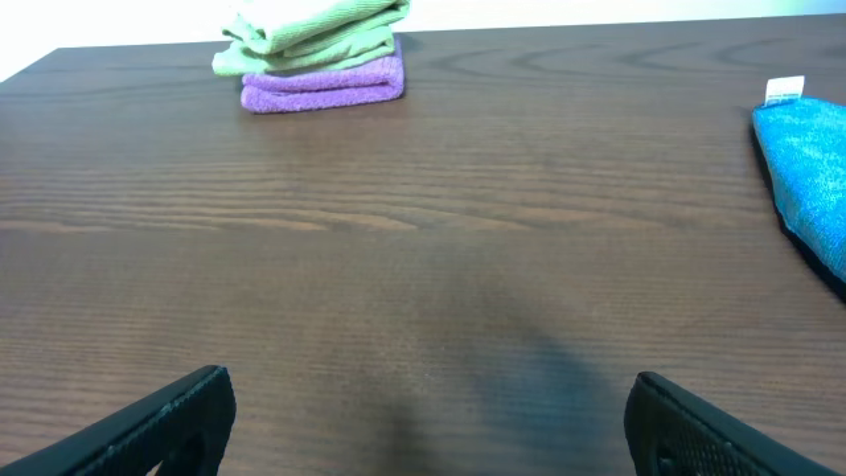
Q: Sideways bump of the small white tag located at (785, 87) with the gripper: leading edge is right or left, camera view?
A: left B: right
A: B
Q: Which image direction, left or right, takes a centred tool toward the lime-green cloth located at (274, 28)?
A: left B: right
A: A
